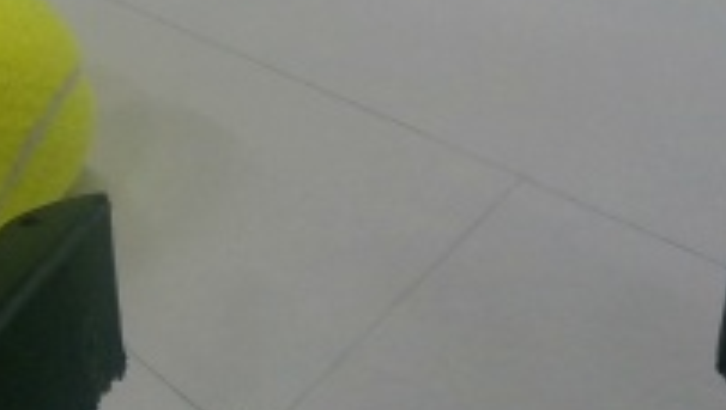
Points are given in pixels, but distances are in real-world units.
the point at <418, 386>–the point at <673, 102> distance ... 11.2 cm.
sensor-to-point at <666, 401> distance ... 14.5 cm.
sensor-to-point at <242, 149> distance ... 20.8 cm.
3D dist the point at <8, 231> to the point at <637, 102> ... 17.1 cm.
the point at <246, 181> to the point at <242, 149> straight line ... 1.4 cm.
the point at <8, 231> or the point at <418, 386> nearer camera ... The point at <8, 231>.
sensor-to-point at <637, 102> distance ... 21.1 cm.
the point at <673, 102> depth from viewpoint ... 21.0 cm.
